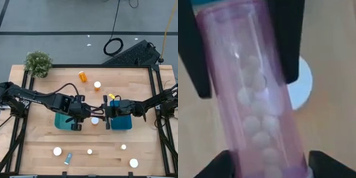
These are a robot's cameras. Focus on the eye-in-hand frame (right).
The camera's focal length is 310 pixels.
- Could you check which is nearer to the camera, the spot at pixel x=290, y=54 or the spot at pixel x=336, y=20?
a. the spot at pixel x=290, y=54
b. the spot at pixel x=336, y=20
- a
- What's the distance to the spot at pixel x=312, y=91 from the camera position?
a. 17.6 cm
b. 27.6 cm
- b
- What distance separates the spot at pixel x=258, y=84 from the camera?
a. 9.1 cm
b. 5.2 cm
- a
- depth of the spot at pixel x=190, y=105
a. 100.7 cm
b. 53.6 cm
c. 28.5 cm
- c
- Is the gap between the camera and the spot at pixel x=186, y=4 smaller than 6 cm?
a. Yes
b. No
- b
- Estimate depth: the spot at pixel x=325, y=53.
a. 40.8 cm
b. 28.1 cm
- b
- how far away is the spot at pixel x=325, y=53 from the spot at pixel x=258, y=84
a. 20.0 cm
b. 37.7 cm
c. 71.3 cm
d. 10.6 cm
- a
